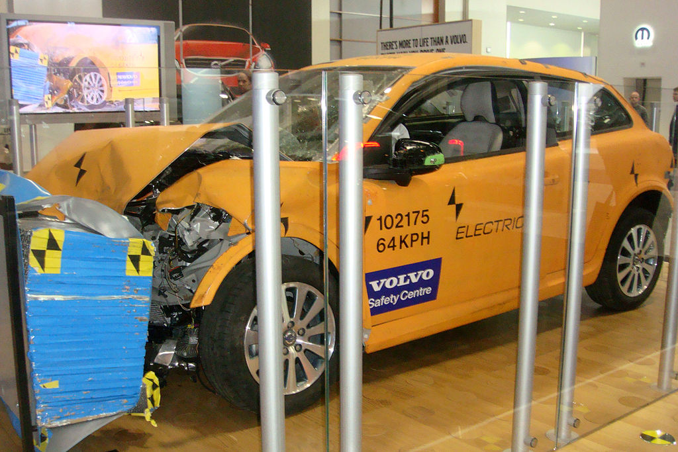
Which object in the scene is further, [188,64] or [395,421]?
[188,64]

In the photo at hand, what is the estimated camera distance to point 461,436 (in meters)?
2.37

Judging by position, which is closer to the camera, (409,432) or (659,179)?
(409,432)

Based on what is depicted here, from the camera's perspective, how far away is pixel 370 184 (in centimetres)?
206

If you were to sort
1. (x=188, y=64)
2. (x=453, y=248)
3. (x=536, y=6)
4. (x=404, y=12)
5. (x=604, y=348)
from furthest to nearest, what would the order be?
(x=536, y=6)
(x=404, y=12)
(x=188, y=64)
(x=604, y=348)
(x=453, y=248)

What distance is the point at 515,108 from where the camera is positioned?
2.74 meters

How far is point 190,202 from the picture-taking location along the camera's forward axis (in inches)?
95.0

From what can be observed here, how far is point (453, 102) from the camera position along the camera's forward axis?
287 centimetres

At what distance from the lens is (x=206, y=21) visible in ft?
33.4

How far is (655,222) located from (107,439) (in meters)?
2.71

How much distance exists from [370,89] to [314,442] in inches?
46.8

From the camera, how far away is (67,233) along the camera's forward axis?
1912 mm

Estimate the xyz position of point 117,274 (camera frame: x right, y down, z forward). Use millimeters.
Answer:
(-666, 145, 2016)

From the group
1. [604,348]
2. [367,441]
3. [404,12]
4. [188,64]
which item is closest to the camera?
[367,441]

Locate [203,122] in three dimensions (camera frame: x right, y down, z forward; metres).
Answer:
(-0.47, -0.36, 2.30)

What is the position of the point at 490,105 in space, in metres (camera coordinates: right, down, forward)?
(0.66, -0.52, 2.92)

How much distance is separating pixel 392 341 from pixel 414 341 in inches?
8.3

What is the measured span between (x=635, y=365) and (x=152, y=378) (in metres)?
2.21

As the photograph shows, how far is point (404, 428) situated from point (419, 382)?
0.24 m

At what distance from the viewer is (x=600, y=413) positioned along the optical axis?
9.10ft

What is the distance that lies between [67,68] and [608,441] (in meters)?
2.40

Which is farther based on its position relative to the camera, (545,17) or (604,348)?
(545,17)

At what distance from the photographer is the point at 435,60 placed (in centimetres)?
310
